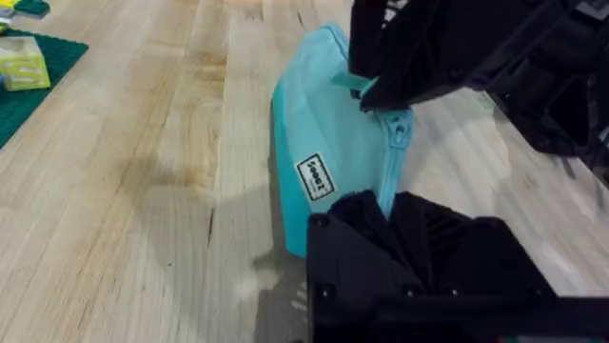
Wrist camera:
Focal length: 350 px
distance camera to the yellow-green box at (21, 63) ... 26 cm
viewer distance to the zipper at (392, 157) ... 19 cm
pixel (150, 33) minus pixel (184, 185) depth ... 14 cm
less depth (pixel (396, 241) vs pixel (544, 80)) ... pixel (396, 241)
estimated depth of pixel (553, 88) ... 44 cm
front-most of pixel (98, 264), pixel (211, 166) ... pixel (98, 264)
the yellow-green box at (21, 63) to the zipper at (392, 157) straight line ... 28 cm
